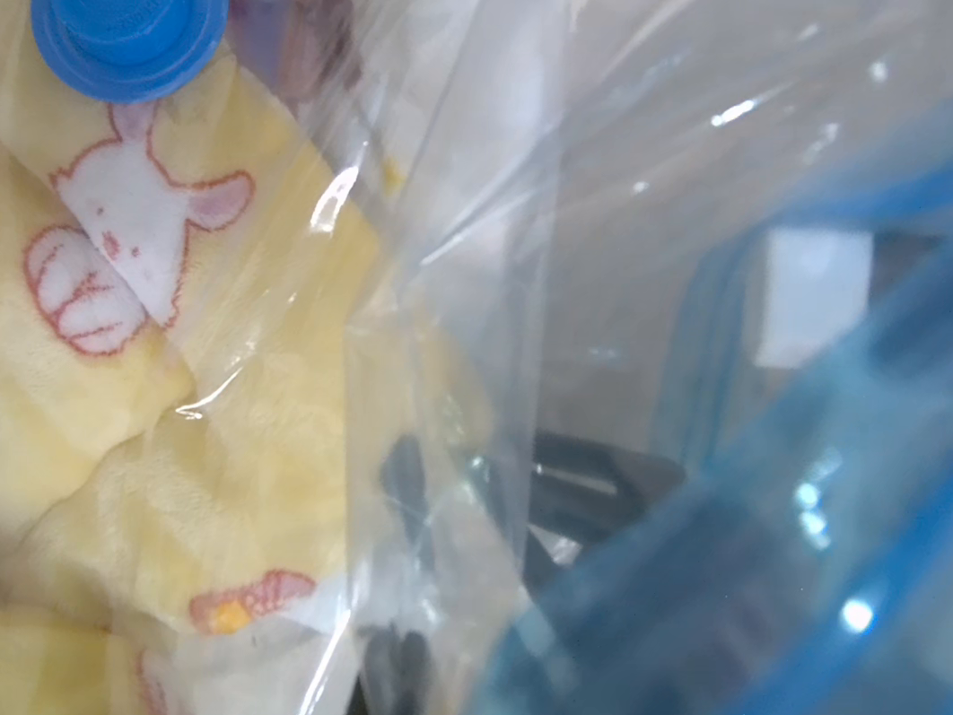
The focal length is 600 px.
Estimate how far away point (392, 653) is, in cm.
8.7
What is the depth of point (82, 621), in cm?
18.7
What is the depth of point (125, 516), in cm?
18.2
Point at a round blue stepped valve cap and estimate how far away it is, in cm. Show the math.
Pixel: (128, 8)
Opposite edges: (30, 7), (228, 7)
Size in pixels = 228 - 30 = 198 px
Physical size: about 4.8 cm
Depth = focal length * physical size / size in pixels = 600 * 4.8 / 198 = 14.5 cm
